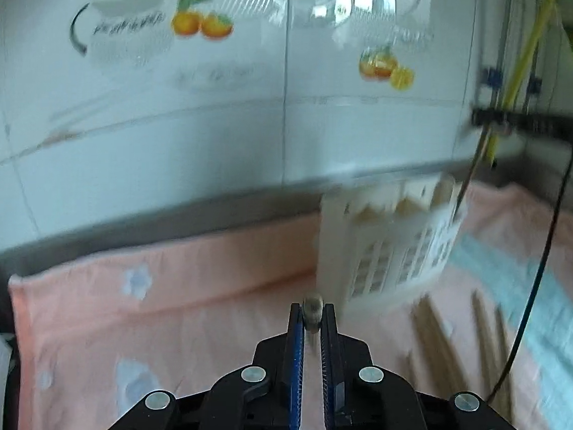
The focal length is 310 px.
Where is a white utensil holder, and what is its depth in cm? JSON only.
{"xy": [390, 241], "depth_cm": 30.2}
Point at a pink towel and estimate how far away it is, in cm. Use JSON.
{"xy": [159, 311], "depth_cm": 34.4}
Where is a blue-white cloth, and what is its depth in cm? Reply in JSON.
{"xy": [562, 347], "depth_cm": 30.9}
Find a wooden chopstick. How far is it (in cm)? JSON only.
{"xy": [313, 306], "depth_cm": 12.1}
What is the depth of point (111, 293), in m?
0.310
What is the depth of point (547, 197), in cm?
60.5
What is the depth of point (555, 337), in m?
0.325
